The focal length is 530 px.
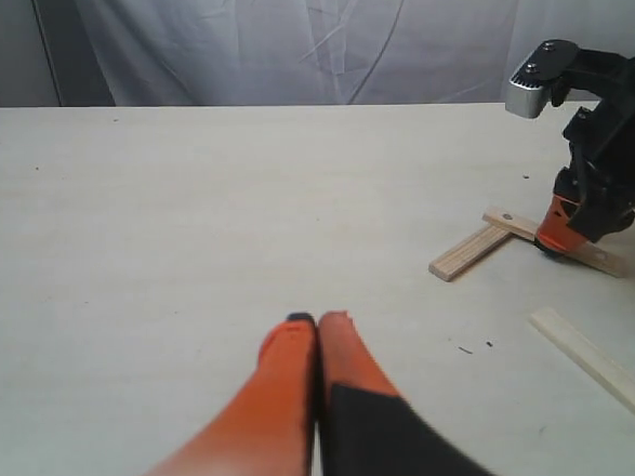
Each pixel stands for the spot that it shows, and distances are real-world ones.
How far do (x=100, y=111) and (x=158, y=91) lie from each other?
8.63 inches

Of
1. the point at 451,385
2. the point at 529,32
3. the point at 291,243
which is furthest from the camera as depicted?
the point at 529,32

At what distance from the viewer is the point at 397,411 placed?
0.080 meters

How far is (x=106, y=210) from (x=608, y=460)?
1.350 feet

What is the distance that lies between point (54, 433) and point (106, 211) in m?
0.218

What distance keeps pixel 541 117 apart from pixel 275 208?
1.253 ft

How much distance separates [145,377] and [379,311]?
160 millimetres

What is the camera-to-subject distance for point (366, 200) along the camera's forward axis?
496mm

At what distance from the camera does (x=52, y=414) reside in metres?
0.310

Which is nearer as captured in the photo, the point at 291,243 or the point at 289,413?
the point at 289,413

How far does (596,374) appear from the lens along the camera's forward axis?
344 mm

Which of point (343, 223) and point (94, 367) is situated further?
point (343, 223)

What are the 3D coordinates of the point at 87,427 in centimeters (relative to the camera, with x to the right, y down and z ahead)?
(-12.8, 10.5, 30.4)

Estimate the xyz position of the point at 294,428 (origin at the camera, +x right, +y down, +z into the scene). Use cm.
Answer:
(-0.3, 2.6, 7.4)

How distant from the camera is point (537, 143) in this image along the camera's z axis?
1.981 ft

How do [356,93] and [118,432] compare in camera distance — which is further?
[356,93]

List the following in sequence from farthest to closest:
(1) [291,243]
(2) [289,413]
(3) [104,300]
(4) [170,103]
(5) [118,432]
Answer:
(4) [170,103]
(1) [291,243]
(3) [104,300]
(5) [118,432]
(2) [289,413]

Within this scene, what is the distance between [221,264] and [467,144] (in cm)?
32.8

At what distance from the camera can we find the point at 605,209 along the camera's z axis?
0.362 m

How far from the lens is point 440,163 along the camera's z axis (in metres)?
0.557

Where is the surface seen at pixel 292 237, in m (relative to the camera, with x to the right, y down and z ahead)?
(-0.021, -0.001, 0.448)

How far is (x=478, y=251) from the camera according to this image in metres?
0.429

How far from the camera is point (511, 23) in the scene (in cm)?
74.6
